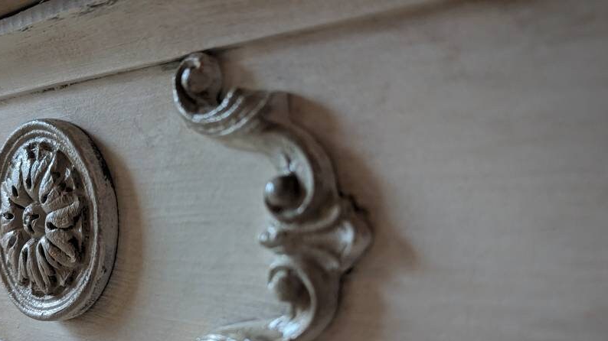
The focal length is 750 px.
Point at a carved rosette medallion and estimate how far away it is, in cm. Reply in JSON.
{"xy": [53, 220], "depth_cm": 29.9}
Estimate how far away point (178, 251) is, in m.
0.27
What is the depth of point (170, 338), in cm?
27.6
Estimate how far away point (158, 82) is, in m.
0.27
